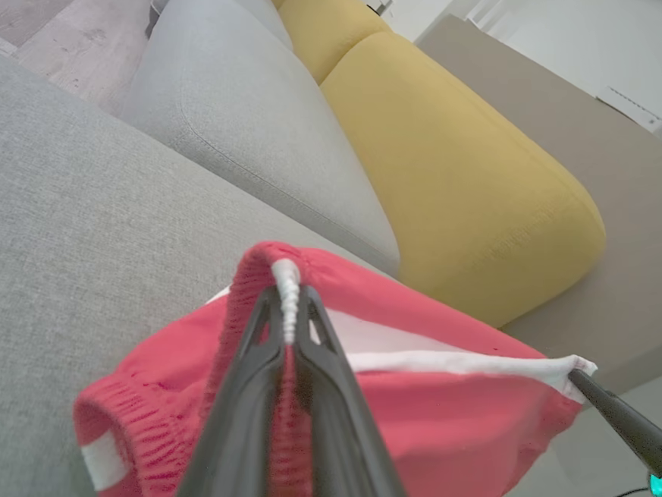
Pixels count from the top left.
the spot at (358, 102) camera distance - 1.308 m
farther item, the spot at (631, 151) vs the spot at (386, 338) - the spot at (631, 151)
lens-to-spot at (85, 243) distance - 0.198 m
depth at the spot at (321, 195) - 0.650 m
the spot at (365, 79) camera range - 1.353 m
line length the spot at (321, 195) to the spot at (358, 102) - 0.781 m
